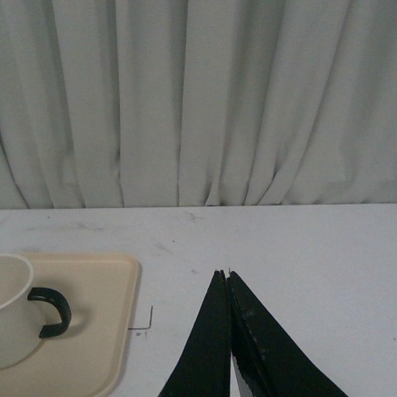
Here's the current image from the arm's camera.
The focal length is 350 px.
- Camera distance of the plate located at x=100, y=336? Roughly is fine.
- Around 15 inches
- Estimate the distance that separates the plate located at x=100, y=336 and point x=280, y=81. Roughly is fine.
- Around 16 inches
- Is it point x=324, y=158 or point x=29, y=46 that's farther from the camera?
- Point x=324, y=158
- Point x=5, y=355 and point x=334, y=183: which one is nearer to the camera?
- Point x=5, y=355
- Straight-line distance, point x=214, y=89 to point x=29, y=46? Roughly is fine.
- Around 10 inches
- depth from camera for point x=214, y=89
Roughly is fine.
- Around 20 inches
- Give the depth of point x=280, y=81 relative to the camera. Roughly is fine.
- Around 20 inches
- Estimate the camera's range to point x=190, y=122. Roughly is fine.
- Around 21 inches
